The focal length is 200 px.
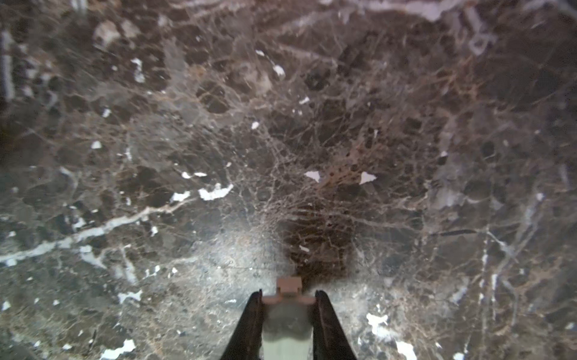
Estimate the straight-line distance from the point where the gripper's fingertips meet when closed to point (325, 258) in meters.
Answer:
0.035

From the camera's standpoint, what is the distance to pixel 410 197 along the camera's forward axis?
0.107 metres

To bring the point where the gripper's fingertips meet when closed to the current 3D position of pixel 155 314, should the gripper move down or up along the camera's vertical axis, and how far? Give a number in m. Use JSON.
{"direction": "down", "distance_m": 0.031}

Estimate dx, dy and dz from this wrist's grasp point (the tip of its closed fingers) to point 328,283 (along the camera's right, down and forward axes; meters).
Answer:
(0.026, 0.003, 0.025)

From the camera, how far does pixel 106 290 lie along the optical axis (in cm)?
13.8

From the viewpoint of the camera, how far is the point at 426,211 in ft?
0.351

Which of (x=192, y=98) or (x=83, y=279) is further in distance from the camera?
(x=83, y=279)

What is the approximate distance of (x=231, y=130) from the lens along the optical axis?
0.371 feet

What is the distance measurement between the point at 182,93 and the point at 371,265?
0.460 ft

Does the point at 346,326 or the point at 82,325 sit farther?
the point at 82,325

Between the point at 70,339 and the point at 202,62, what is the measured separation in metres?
0.208

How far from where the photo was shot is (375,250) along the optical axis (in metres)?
0.113

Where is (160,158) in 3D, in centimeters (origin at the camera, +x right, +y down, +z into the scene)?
(-7.5, -1.6, 12.0)

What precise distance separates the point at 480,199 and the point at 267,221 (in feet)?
0.367

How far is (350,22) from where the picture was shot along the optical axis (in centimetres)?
9.9

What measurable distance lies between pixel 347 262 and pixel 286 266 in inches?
1.39

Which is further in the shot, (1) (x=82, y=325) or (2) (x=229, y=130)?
(1) (x=82, y=325)

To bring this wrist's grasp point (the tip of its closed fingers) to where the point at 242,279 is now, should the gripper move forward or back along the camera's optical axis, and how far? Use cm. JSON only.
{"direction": "forward", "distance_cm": 3.1}

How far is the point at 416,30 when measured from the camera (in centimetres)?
9.6

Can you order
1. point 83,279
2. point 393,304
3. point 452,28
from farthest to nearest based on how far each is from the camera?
point 83,279 > point 393,304 > point 452,28

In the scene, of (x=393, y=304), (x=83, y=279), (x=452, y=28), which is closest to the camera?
(x=452, y=28)

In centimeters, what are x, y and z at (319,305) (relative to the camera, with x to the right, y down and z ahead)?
(1.3, 4.4, 8.0)

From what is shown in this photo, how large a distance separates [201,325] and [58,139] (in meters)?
0.143

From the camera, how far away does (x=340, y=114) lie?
0.345 feet

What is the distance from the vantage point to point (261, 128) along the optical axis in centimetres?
11.1

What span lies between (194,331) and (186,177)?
97 millimetres

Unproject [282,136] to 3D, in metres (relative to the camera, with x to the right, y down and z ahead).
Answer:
(-0.002, -0.025, 0.110)
